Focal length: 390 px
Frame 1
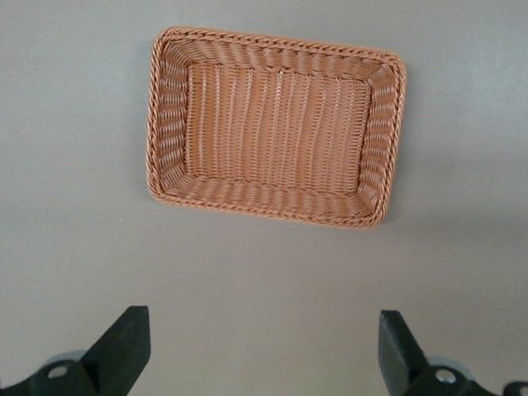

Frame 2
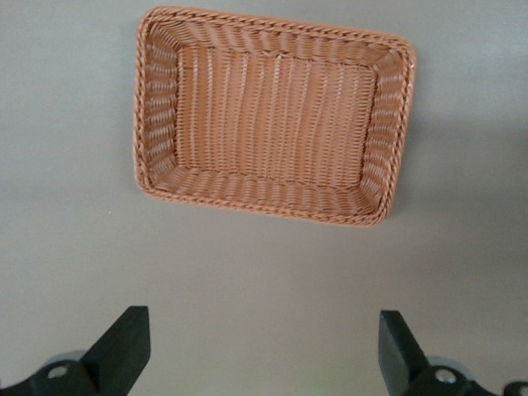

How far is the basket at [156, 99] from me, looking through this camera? About 51.6 centimetres from the camera.
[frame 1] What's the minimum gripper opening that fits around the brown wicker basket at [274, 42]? Looks like 24.1 centimetres.
